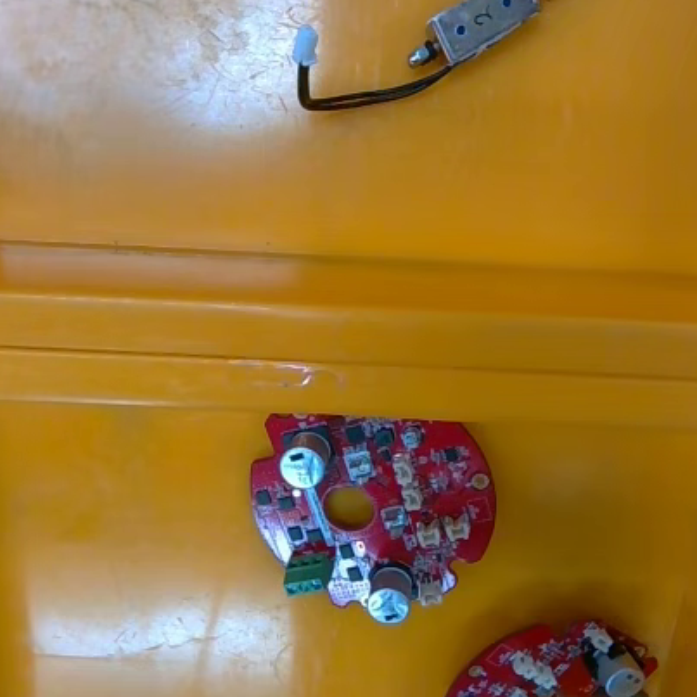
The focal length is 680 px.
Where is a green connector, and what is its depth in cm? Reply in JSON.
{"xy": [305, 573], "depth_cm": 25.7}
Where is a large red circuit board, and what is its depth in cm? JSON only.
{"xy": [447, 474], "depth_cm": 24.5}
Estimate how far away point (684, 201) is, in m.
0.23
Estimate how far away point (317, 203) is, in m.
0.23
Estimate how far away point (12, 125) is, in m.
0.22
